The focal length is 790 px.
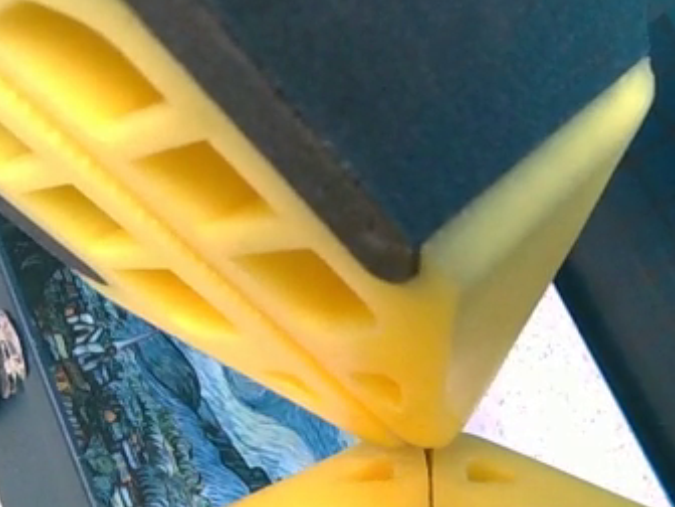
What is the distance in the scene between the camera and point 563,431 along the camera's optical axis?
19.84 inches

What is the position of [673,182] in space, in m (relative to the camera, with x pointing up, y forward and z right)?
(0.048, 0.515, 0.230)

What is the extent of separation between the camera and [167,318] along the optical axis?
83 mm

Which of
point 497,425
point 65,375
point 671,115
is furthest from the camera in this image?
point 671,115

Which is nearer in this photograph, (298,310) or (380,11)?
(380,11)

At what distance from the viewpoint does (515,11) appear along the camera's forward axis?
53 millimetres

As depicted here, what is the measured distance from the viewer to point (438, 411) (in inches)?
2.87

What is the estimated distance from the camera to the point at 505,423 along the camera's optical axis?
1.558 ft

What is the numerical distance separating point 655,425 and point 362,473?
21.32 inches

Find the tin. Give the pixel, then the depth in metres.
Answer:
(107, 363), 0.264 metres

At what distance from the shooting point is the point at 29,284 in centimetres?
25.9

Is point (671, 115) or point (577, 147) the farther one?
point (671, 115)

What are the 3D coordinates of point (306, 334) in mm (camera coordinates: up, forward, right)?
(-7, 69, -3)

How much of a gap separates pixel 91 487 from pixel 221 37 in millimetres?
231

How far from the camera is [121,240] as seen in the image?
7.4 cm

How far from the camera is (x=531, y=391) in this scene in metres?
0.501

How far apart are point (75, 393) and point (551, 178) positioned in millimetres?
224
